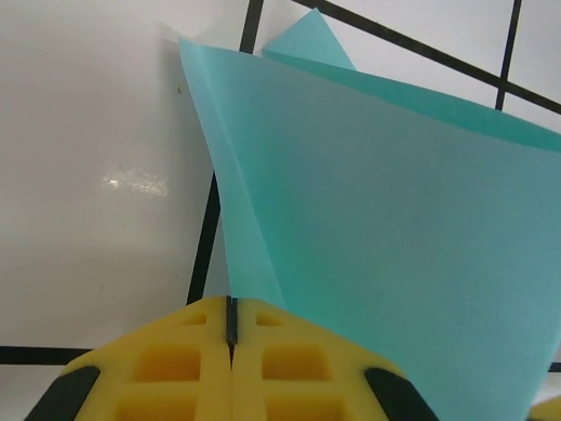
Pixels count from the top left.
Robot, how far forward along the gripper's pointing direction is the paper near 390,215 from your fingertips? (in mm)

About 41 mm

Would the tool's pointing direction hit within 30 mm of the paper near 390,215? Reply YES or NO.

NO

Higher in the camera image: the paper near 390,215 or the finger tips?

The paper near 390,215

